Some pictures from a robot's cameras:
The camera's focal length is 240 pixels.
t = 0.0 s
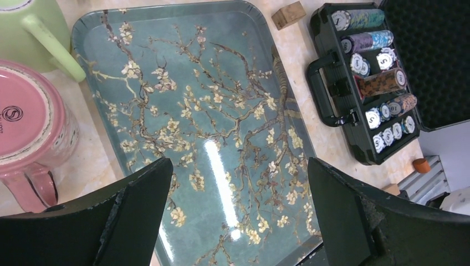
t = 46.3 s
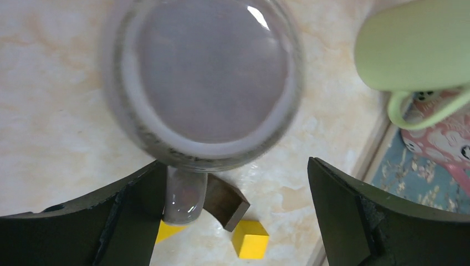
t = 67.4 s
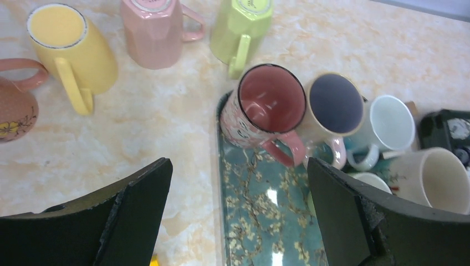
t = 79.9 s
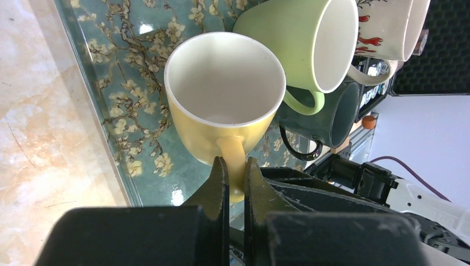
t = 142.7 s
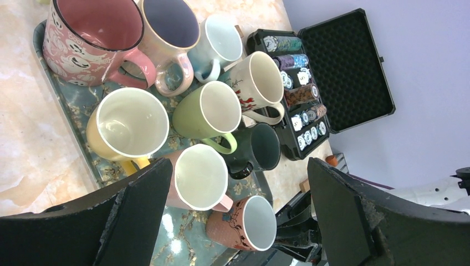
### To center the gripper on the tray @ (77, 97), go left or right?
left

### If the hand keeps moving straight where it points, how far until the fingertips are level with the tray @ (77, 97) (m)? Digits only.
0.164

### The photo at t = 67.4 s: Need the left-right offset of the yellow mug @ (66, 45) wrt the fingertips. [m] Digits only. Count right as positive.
-0.182

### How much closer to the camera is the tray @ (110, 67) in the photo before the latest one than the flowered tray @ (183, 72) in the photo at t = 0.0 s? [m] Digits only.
0.180

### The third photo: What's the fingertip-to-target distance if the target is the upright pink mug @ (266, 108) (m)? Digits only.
0.231

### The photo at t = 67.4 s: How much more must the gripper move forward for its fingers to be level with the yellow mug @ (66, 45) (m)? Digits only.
0.150

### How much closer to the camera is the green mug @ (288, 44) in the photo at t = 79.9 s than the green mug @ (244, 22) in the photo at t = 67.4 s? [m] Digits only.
0.127

